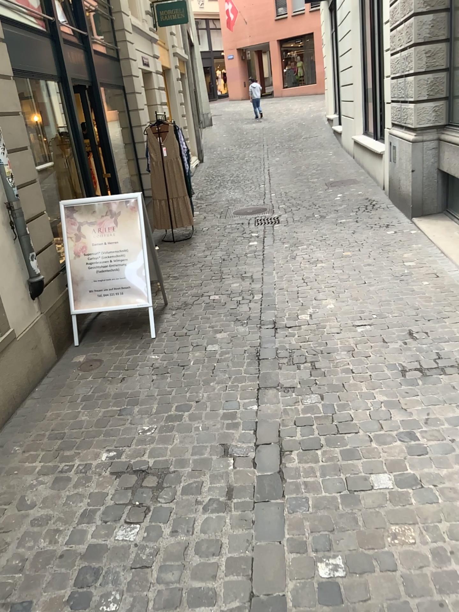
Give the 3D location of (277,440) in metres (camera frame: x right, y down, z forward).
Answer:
(0.25, 0.71, 2.58)

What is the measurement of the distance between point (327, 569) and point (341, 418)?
3.16 feet

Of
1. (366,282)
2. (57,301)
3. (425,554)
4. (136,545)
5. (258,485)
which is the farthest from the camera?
(366,282)

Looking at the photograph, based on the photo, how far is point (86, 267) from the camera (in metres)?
4.09

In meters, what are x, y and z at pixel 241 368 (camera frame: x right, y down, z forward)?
(0.09, 0.46, 3.38)

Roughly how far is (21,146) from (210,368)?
1994 mm

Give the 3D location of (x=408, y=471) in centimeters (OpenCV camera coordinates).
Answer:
(79, 75, 223)

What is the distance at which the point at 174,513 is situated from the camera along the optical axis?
2174 millimetres

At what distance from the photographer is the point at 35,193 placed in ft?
12.1

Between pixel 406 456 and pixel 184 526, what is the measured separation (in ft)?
3.41

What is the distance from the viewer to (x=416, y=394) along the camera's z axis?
111 inches

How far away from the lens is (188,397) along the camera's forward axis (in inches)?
122

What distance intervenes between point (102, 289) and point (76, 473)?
184 centimetres

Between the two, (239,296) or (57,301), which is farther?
(239,296)

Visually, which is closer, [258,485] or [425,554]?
[425,554]

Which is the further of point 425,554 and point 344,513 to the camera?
point 344,513

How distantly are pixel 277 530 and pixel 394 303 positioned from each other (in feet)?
8.29

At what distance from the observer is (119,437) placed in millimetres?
2766

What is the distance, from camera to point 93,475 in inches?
97.7

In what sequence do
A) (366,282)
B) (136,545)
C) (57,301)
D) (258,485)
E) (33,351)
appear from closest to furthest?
(136,545) < (258,485) < (33,351) < (57,301) < (366,282)

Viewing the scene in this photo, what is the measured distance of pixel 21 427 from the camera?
295cm

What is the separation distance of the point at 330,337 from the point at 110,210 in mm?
1985

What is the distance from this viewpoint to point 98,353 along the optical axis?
12.7 ft
